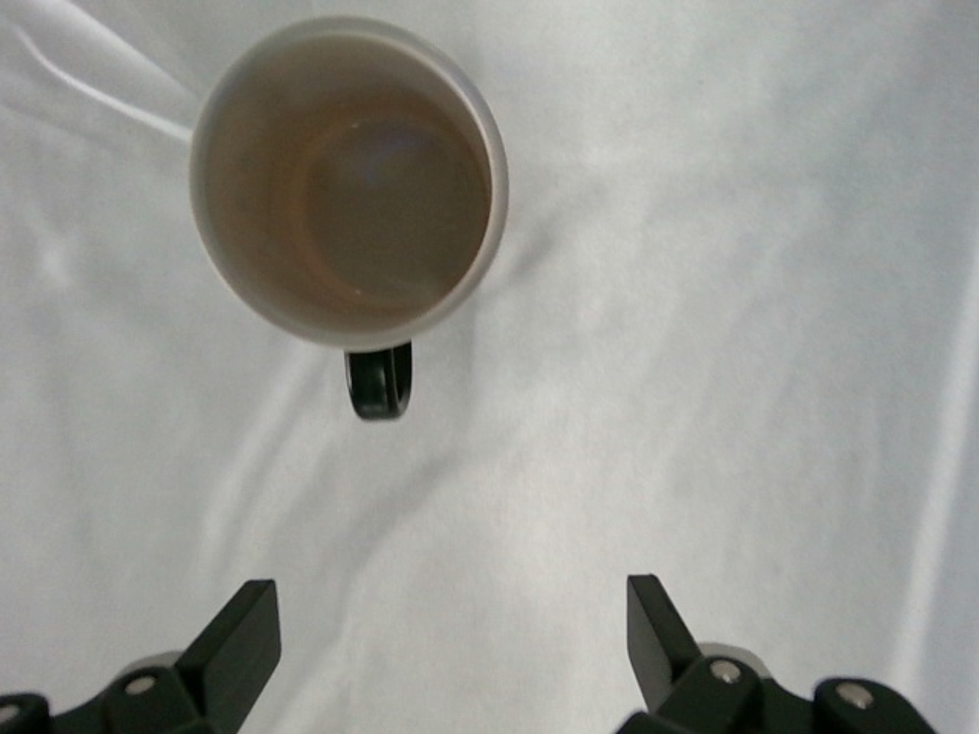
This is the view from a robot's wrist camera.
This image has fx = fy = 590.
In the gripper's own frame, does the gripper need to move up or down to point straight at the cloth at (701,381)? Up.
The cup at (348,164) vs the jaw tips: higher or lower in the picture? Higher.
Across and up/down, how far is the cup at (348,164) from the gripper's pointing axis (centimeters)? Left: 4.7 cm, then up: 13.3 cm.
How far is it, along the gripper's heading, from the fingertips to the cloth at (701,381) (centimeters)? 11.2 cm.
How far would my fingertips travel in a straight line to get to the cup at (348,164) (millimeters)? 167 mm.
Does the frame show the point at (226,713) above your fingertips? No.
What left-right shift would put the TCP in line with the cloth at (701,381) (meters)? Right: 0.107 m.
